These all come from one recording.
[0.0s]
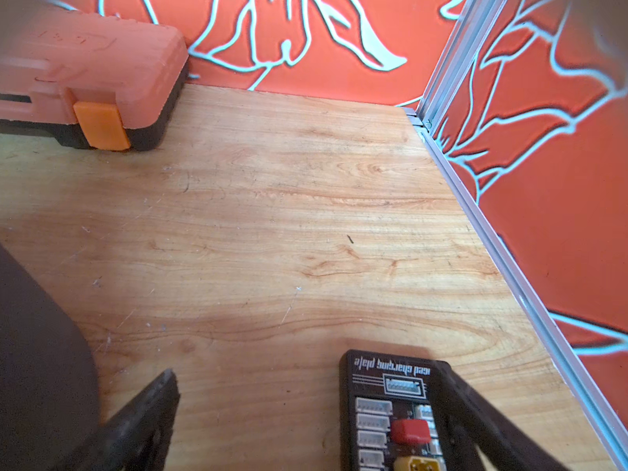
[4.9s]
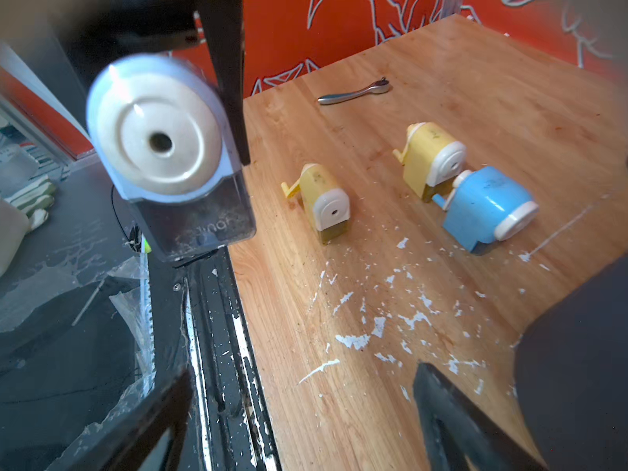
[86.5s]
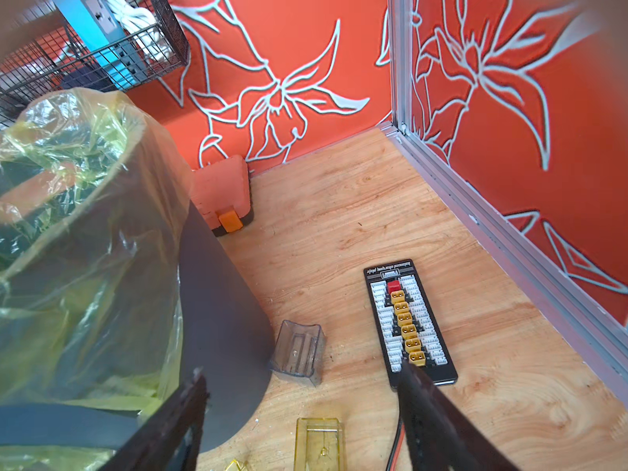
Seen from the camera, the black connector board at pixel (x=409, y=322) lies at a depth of thirty-two centimetres.
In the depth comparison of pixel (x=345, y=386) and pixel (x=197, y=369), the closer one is pixel (x=197, y=369).
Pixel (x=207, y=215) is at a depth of forty-nine centimetres.
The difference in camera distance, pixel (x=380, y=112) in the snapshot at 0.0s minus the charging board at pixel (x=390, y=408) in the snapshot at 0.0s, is twenty-seven centimetres.
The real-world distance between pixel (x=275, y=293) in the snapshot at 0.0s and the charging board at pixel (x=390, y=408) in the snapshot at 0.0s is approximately ten centimetres.
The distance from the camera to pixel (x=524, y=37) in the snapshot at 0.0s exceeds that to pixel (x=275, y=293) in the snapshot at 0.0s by twelve centimetres.
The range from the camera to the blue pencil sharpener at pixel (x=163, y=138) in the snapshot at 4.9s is ten centimetres.
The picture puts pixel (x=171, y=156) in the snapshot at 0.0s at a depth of twenty-six centimetres.
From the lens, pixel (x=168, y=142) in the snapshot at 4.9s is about ten centimetres away.
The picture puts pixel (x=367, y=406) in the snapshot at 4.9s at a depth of twenty-seven centimetres.
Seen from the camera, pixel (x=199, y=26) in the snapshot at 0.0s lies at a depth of thirty-four centimetres.
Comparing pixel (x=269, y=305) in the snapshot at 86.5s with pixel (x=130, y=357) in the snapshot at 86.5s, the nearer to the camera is pixel (x=130, y=357) in the snapshot at 86.5s.
